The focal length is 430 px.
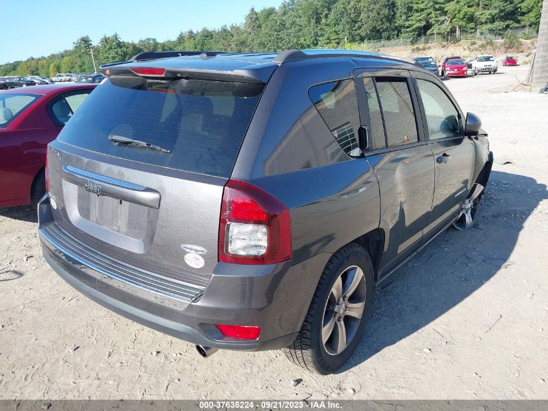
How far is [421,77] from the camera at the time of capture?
3673 millimetres

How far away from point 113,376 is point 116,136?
1.47m

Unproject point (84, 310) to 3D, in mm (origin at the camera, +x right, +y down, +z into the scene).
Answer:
(-1476, 812, 3339)

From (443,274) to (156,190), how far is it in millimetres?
2923

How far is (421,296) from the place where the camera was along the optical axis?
3.62 meters

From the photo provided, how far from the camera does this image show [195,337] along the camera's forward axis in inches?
83.7

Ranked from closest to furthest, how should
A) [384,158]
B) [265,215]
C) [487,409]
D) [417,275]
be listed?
[265,215] → [487,409] → [384,158] → [417,275]

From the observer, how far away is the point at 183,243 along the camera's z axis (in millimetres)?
2131

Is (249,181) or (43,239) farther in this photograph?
(43,239)

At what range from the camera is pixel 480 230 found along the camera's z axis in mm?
5021

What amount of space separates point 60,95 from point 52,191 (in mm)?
3091

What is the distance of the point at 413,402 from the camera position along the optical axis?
2495 mm

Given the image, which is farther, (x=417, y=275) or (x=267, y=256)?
(x=417, y=275)

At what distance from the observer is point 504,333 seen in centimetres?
314

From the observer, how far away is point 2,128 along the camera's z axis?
188 inches

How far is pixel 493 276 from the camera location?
3.96 metres

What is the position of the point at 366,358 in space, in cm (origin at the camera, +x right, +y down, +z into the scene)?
(62, 102, 288)

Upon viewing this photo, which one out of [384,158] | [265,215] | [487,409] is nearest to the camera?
[265,215]

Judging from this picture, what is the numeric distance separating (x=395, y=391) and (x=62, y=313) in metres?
2.47

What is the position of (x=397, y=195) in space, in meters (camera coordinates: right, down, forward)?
(0.86, -0.07, 3.00)

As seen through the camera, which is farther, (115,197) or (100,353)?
(100,353)

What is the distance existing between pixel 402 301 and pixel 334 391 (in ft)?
4.07

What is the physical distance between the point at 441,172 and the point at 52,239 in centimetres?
301
